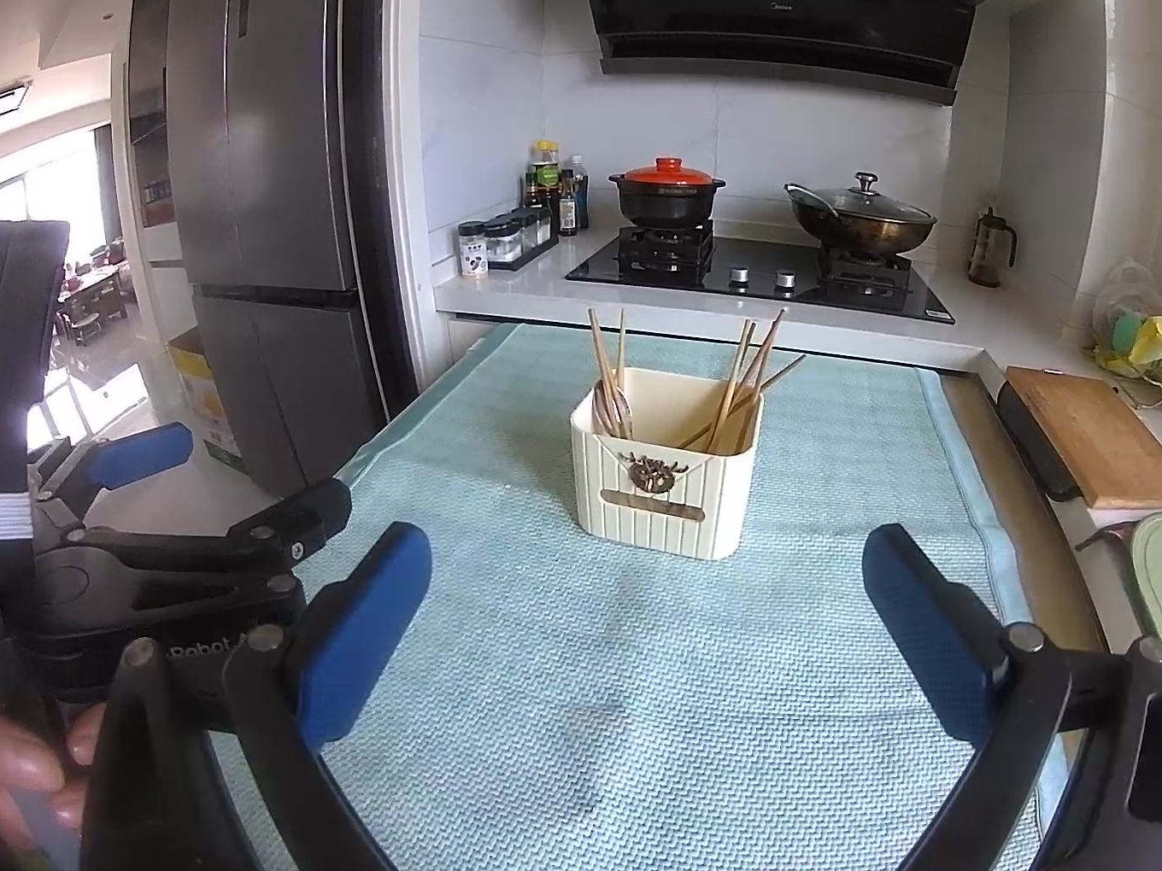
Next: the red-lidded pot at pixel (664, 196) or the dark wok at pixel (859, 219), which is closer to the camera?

the dark wok

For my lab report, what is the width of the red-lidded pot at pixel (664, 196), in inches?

8 inches

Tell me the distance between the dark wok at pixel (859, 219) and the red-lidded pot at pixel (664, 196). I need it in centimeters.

40 centimeters

